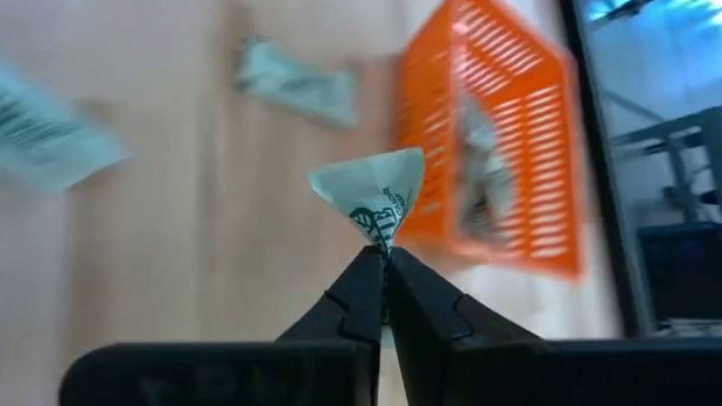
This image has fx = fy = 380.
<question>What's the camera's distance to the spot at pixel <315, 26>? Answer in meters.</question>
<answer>0.208 meters</answer>
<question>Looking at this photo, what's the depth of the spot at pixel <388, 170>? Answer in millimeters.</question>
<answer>102 millimeters</answer>
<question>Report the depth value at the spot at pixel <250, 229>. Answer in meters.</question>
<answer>0.165 meters</answer>
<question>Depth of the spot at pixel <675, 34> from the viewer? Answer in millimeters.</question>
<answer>3524 millimeters</answer>
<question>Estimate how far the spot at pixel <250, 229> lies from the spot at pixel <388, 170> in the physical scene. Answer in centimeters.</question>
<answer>8.6 centimeters</answer>
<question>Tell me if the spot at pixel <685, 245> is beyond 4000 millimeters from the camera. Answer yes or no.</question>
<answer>no</answer>
